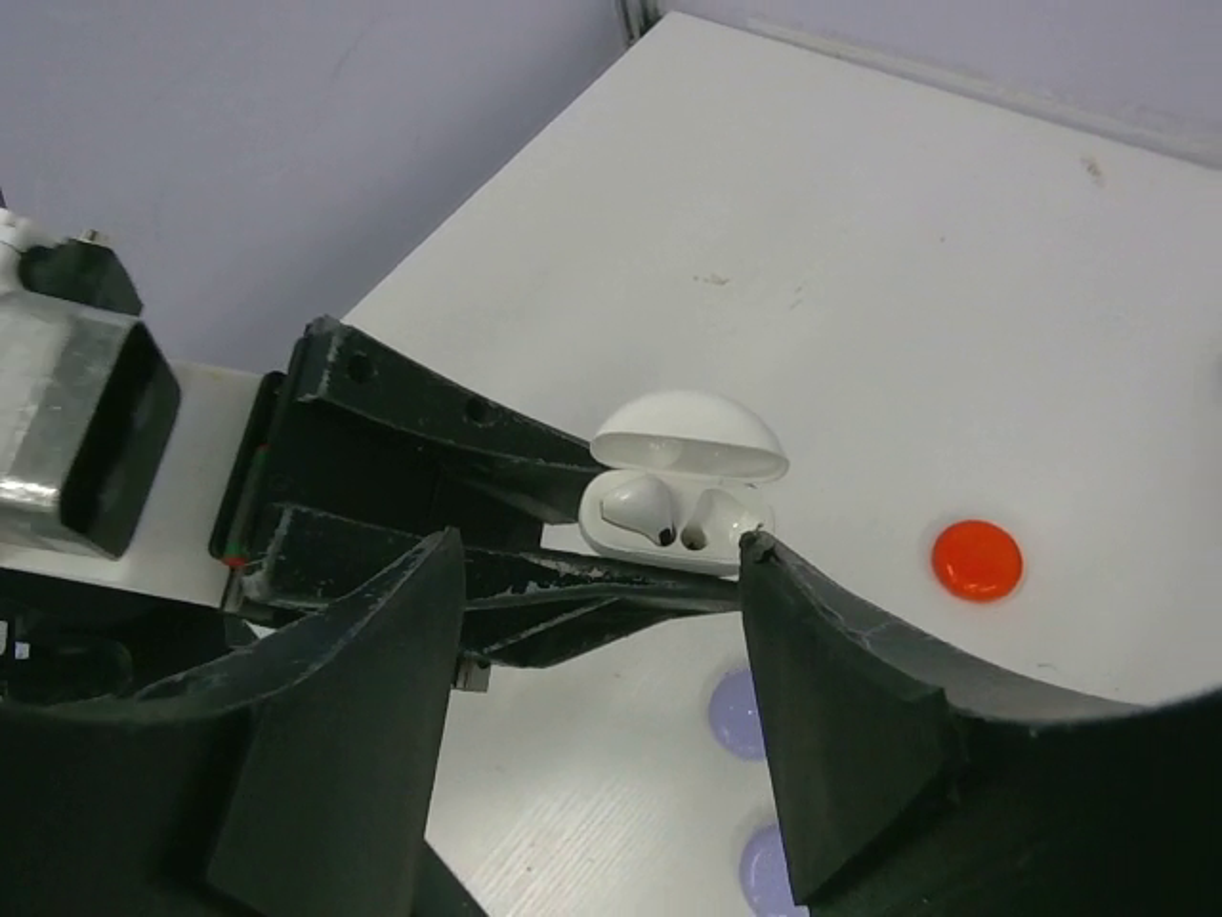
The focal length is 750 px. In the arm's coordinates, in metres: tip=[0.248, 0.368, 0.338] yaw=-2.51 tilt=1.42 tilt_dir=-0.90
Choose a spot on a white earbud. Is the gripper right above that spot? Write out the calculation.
White earbud: at (638, 507)
Spot straight below the gripper: (648, 621)
Error right in the image ~ 0.004 m
Error up in the image ~ 0.019 m
Image right, in the arm's axes = (cos(yaw), sin(yaw)) = (cos(-2.51), sin(-2.51)) = (-0.807, -0.590)
Image up, in the arm's axes = (-sin(yaw), cos(yaw)) = (0.590, -0.807)
Move = error right * image right + error up * image up = 0.004 * (-0.807, -0.590) + 0.019 * (0.590, -0.807) = (0.008, -0.018) m
Goal = tip + move = (0.248, 0.368) + (0.008, -0.018) = (0.256, 0.350) m
Length of the move = sqrt(0.008**2 + (-0.018)**2) = 0.01970 m
Lined up (within 0.02 m)? 0.01970 < 0.02, so yes
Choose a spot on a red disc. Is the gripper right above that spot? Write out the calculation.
Red disc: at (978, 558)
Spot straight below the gripper: (648, 621)
Error right in the image ~ 0.149 m
Error up in the image ~ 0.108 m
Image right, in the arm's axes = (cos(yaw), sin(yaw)) = (cos(-2.51), sin(-2.51)) = (-0.807, -0.590)
Image up, in the arm's axes = (-sin(yaw), cos(yaw)) = (0.590, -0.807)
Move = error right * image right + error up * image up = 0.149 * (-0.807, -0.590) + 0.108 * (0.590, -0.807) = (-0.057, -0.175) m
Goal = tip + move = (0.248, 0.368) + (-0.057, -0.175) = (0.191, 0.193) m
Length of the move = sqrt((-0.057)**2 + (-0.175)**2) = 0.184 m
Lined up (within 0.02 m)? 0.184 >= 0.02, so no
